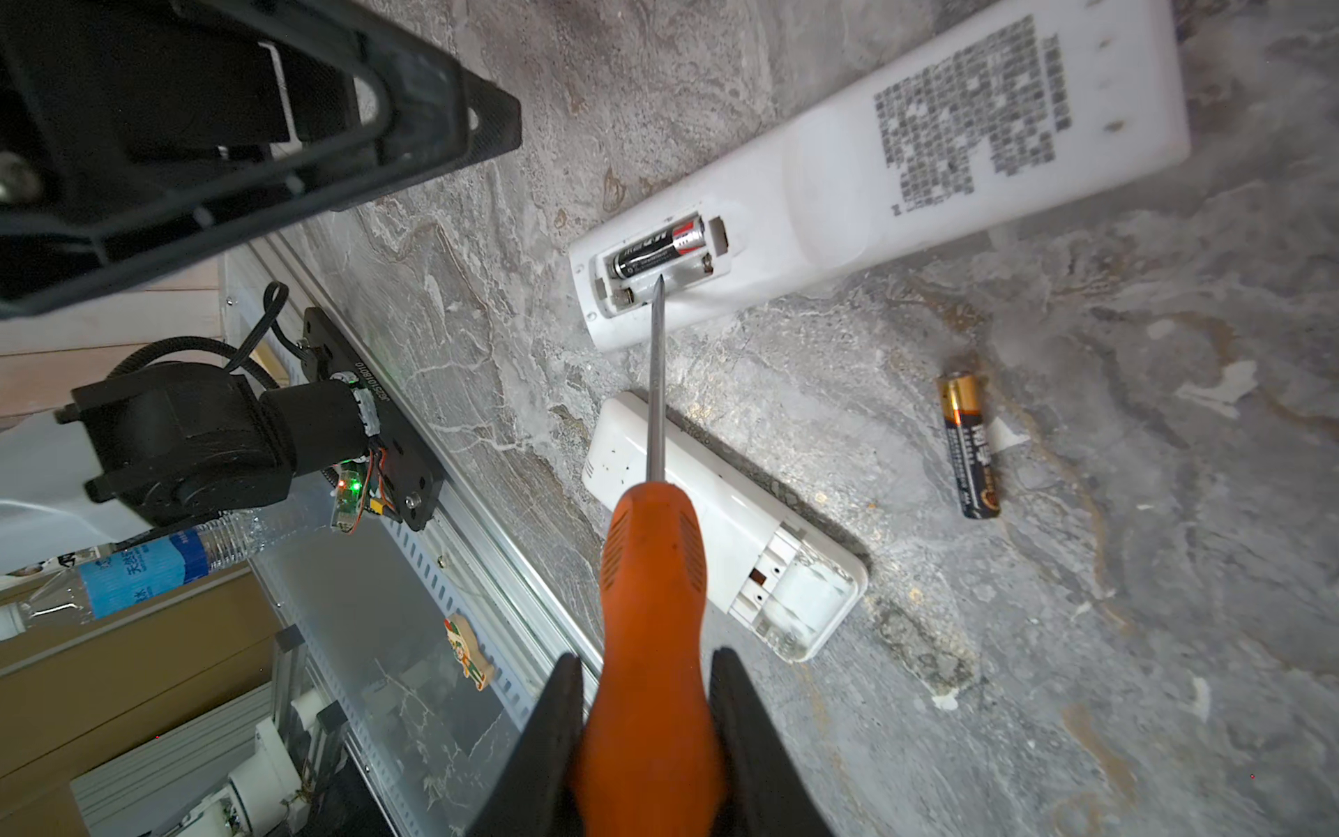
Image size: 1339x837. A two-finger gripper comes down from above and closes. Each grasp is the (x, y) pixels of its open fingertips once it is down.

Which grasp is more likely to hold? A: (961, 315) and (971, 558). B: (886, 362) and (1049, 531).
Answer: A

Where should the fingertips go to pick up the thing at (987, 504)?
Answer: [[910, 448], [1033, 435]]

